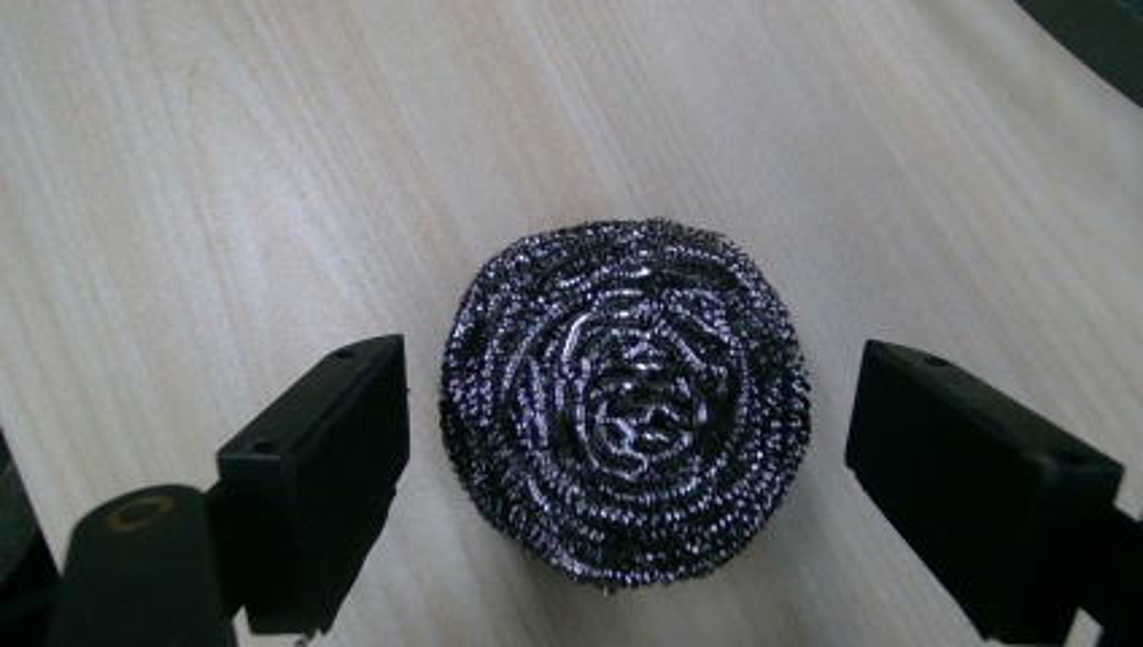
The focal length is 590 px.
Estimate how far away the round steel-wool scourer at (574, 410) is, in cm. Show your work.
Physical size: about 5.7 cm
Edges: (443, 429), (803, 377)
Apparent size = sqrt((803 - 443)^2 + (429 - 377)^2) = 364 px
Depth = focal length * physical size / apparent size = 590 * 5.7 / 364 = 9.2 cm
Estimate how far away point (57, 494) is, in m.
0.123
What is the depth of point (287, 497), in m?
0.061
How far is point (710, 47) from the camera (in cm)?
13.1
